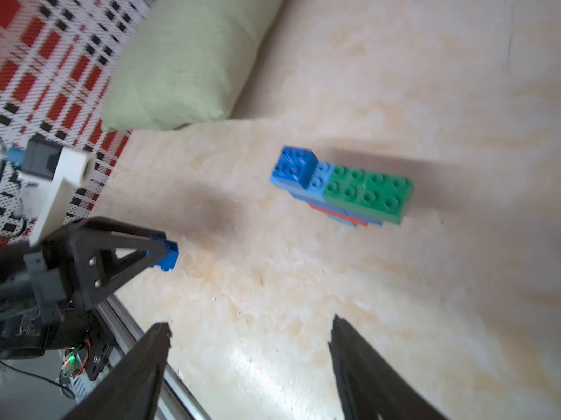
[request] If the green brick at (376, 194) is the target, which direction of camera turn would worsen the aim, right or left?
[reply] left
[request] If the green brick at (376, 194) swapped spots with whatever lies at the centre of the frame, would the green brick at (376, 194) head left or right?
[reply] left
